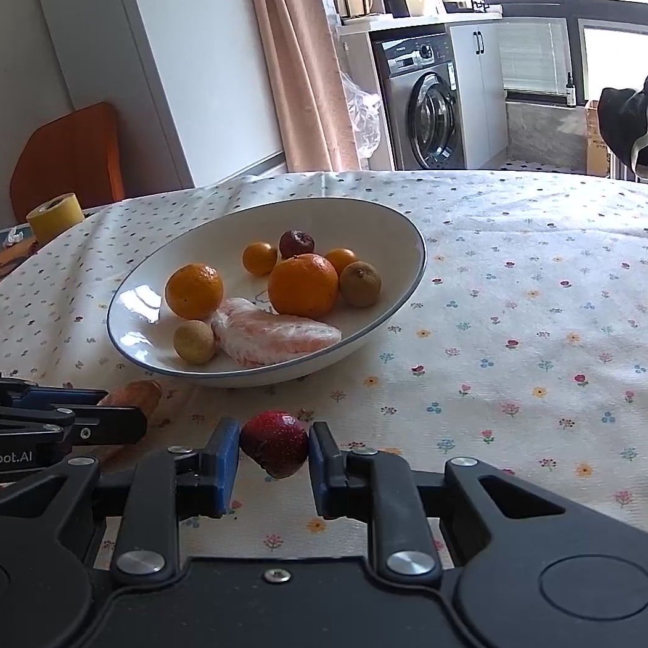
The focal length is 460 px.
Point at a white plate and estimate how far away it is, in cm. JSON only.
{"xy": [385, 239], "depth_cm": 30.1}
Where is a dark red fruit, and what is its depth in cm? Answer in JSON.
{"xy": [275, 439], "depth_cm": 12.8}
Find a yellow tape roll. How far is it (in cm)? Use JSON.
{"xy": [59, 214], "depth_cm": 57.2}
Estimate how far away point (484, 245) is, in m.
0.316
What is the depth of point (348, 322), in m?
0.267
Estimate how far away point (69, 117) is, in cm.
116.3
